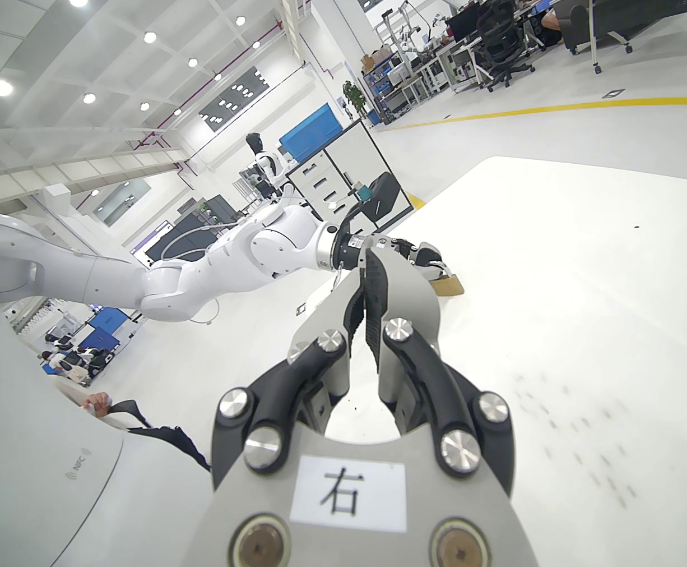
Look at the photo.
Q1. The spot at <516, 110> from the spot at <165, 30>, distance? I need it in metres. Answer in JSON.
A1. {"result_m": 5.13}

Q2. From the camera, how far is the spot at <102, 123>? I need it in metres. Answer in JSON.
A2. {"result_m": 4.55}

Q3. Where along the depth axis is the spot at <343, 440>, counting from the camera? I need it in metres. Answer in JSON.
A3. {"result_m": 0.35}

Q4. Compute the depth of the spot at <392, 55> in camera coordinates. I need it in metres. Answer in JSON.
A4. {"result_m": 4.92}

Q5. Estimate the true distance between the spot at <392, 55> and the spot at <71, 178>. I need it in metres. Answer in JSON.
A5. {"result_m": 6.51}

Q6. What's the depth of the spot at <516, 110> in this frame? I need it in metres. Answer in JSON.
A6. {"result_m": 2.60}

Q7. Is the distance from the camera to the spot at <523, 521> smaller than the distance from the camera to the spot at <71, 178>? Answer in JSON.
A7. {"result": true}

